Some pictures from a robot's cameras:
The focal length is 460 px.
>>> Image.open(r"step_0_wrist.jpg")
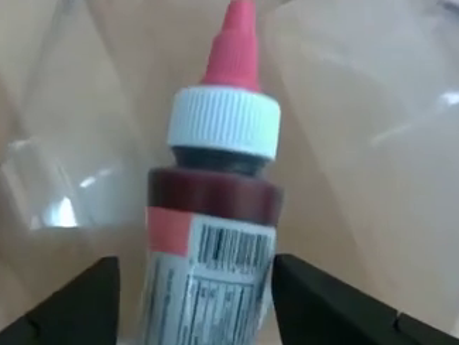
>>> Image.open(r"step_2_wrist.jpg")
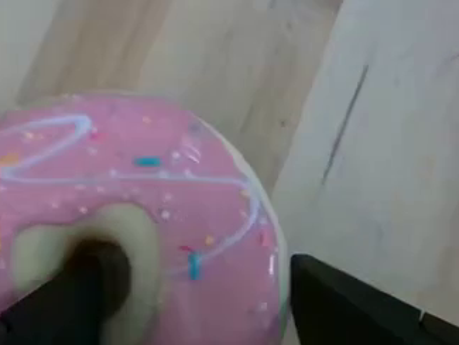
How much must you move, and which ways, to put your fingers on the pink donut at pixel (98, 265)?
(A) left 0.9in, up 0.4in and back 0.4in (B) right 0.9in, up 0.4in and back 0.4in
A
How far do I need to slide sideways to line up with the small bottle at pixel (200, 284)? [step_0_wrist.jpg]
Left 0.1in.
